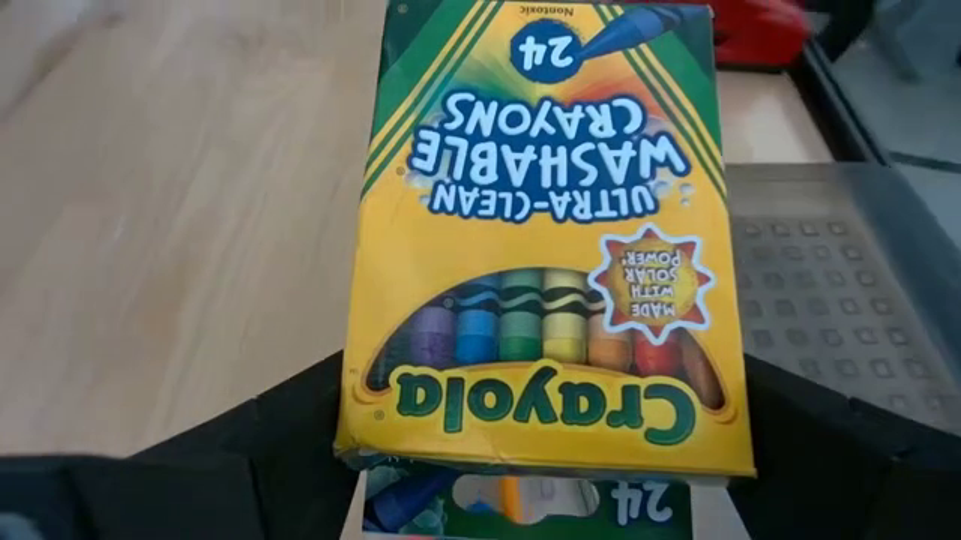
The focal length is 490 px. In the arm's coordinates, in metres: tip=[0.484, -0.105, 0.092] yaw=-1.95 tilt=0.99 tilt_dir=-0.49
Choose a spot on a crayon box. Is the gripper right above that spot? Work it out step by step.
Crayon box: pixel (544, 225)
Going straight down, the gripper lands at: (529, 355)
Gap right in the picture ≈ -0.005 m (as if seen from straight overhead; perspective puts the point's pixel right of the landing spot)
Gap up in the picture ≈ 0.009 m
Picture right, in the arm's axes = (cos(yaw), sin(yaw)) = (cos(-1.95), sin(-1.95)) = (-0.370, -0.929)
Picture up, in the arm's axes = (-sin(yaw), cos(yaw)) = (0.929, -0.370)
Move = gap right × picture right + gap up × picture up = -0.005 × (-0.370, -0.929) + 0.009 × (0.929, -0.370) = (0.010, 0.001) m
Target = tip + move = (0.484, -0.105) + (0.010, 0.001) = (0.494, -0.104) m
Distance to move = √(0.010² + 0.001²) = 0.010 m
Lined up (within 0.02 m)? 0.010 < 0.02, so yes
